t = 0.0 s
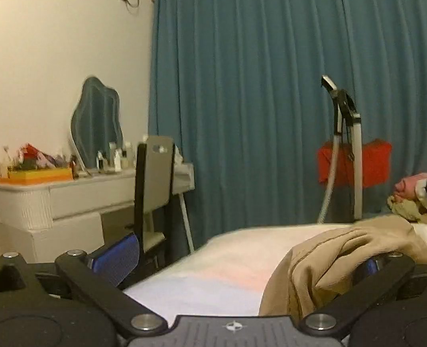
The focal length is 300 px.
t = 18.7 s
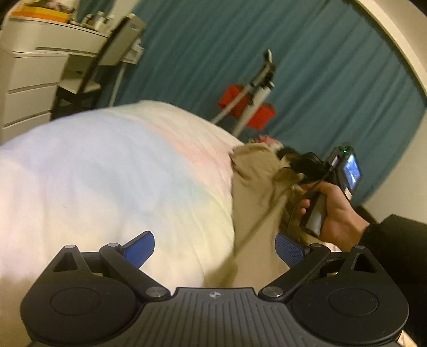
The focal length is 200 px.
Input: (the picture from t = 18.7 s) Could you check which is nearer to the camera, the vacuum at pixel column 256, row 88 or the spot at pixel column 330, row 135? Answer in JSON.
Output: {"value": "vacuum at pixel column 256, row 88"}
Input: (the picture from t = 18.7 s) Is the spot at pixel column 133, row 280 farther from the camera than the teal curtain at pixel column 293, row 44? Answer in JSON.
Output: {"value": false}
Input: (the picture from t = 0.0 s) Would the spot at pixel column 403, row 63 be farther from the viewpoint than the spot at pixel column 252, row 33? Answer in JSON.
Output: {"value": false}
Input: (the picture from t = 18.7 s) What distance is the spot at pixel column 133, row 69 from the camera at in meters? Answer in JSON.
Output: {"value_m": 1.58}
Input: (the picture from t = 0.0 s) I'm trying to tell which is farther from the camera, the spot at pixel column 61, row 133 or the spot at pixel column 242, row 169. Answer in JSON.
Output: {"value": "spot at pixel column 242, row 169"}
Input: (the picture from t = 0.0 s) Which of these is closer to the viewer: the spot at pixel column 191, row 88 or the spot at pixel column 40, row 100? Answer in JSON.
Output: {"value": "spot at pixel column 40, row 100"}
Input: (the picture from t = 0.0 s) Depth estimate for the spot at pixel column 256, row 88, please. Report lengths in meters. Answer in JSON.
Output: {"value_m": 1.79}
